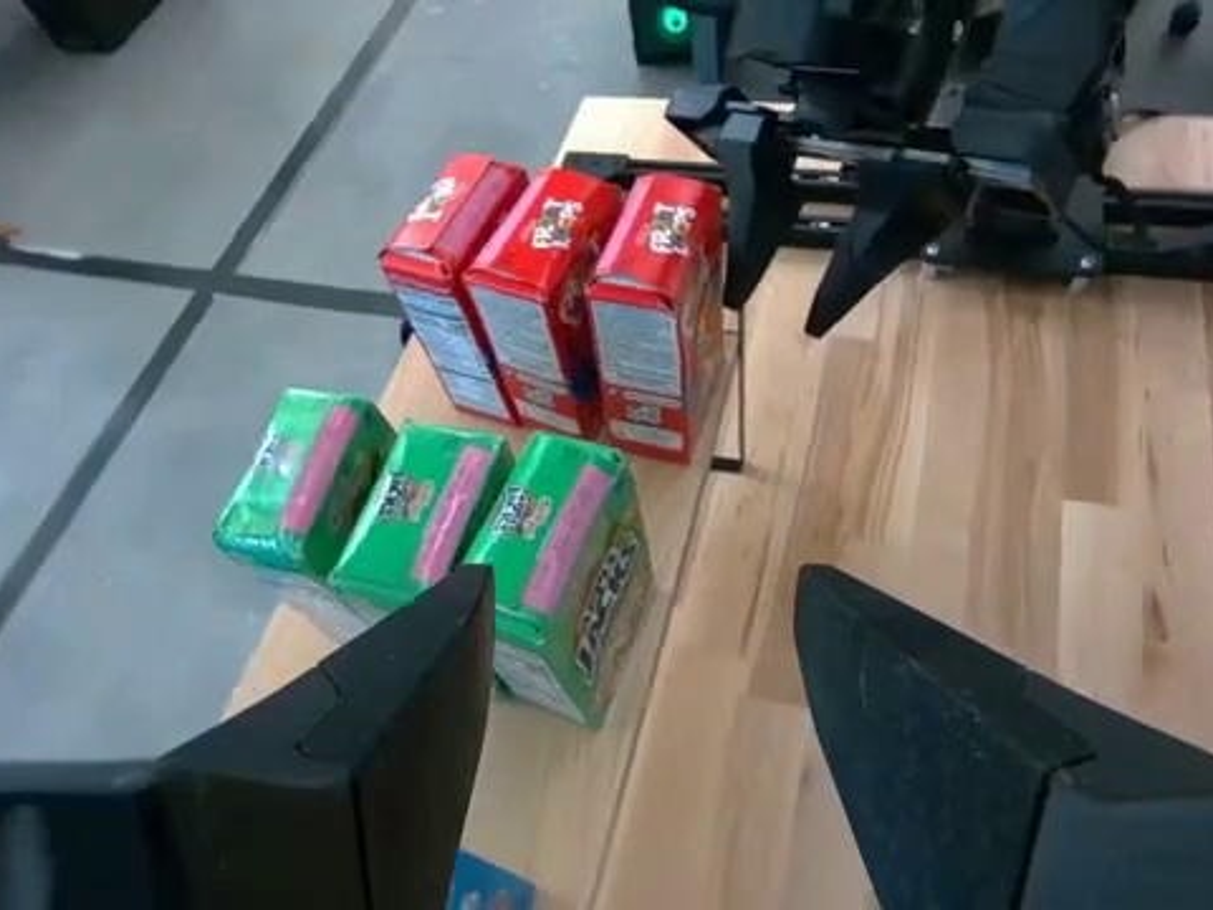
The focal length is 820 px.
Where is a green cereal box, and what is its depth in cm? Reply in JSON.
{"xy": [451, 466], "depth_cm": 29.8}
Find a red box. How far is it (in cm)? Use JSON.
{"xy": [451, 226], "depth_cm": 36.5}
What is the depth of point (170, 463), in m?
1.817
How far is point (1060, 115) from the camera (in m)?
0.295
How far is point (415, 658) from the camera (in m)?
0.077
